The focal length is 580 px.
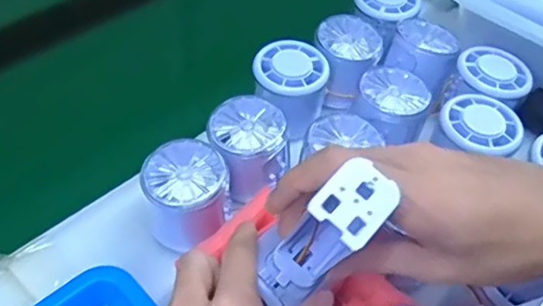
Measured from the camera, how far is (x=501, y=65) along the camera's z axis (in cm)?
45.1

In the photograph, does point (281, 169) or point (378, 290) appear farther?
point (281, 169)

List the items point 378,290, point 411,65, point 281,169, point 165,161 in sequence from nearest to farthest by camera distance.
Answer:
point 378,290 → point 165,161 → point 281,169 → point 411,65

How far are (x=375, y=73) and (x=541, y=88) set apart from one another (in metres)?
0.151

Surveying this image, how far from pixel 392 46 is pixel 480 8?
0.254 feet

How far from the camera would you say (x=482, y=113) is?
42.0 cm

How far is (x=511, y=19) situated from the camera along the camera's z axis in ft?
1.483

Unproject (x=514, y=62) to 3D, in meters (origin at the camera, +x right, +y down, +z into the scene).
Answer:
(0.191, -0.072, 0.459)

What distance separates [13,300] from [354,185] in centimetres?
25.1

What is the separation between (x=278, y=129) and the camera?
1.299ft

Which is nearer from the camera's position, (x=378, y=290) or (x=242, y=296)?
(x=242, y=296)

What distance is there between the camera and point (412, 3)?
1.635ft

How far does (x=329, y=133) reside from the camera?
1.314 ft

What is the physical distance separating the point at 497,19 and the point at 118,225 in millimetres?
329

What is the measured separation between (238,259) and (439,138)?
0.650 feet

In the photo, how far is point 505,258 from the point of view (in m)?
0.273

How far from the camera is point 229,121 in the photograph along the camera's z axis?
40.3cm

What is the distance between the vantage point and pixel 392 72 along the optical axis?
447 millimetres

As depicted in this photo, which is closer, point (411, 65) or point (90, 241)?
point (90, 241)

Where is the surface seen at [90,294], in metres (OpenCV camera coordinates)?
(-0.114, 0.090, 0.363)

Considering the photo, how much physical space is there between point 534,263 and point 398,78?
20.0 cm

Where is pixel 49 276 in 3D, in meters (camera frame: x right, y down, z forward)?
(-0.145, 0.081, 0.372)

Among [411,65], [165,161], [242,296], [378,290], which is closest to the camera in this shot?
[242,296]
